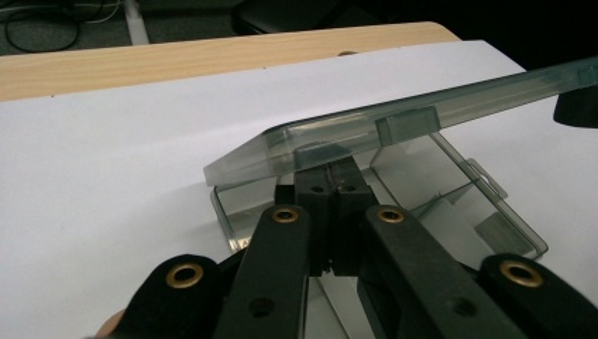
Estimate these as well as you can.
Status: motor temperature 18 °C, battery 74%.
Question: The point at (x=347, y=216) is how far from the smoky lid at (x=395, y=127), in m? Format: JSON
Answer: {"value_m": 0.034}

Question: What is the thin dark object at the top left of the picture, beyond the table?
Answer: A cable

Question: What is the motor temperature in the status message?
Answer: 18 °C

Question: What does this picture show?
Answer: A black robotic gripper is at the raised lid of a clear, greyish plastic box on a white surface.

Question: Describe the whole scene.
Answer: A black gripper with brass-coloured rings at its joints reaches over a translucent grey plastic box with its lid raised. The box sits on a large white sheet laid over a light wooden table. The background beyond the table is dark, with some cables at the top left.

